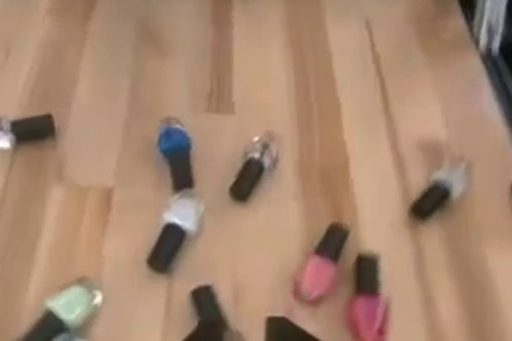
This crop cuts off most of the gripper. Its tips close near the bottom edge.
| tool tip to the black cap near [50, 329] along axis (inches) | 7 |
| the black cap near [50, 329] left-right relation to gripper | left |
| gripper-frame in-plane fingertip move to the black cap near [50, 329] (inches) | 4 left, 4 down |
